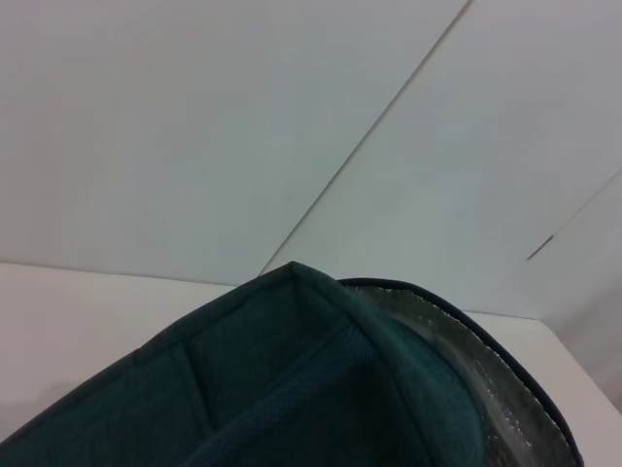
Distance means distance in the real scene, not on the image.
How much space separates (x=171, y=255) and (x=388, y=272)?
0.836 feet

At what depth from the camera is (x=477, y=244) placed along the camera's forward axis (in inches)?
26.23

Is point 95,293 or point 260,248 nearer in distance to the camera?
point 95,293

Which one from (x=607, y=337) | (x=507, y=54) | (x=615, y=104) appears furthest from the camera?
(x=607, y=337)

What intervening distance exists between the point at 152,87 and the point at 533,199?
0.443 meters

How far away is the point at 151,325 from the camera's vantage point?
1.474 ft

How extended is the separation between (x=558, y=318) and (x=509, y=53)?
2.034 ft

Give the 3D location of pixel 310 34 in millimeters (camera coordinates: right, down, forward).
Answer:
(4, -127, 373)

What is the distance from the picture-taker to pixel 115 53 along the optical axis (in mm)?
331

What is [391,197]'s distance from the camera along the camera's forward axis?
1.748ft

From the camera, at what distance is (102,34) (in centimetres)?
32.1

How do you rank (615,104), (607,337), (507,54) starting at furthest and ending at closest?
1. (607,337)
2. (615,104)
3. (507,54)

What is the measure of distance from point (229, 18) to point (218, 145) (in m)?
0.091

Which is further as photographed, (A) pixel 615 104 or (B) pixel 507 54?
(A) pixel 615 104

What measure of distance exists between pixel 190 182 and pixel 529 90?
11.52 inches

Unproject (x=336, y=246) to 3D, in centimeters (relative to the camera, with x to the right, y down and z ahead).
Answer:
(3.0, 1.0, 55.8)

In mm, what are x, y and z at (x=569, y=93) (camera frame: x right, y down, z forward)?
(232, -125, 525)

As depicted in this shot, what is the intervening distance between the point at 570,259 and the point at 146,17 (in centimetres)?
66.7

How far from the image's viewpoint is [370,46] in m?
0.398

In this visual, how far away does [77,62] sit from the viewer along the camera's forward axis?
0.327 meters

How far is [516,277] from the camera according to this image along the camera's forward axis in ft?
2.544

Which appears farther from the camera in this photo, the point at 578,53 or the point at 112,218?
the point at 578,53

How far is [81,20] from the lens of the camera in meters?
0.311
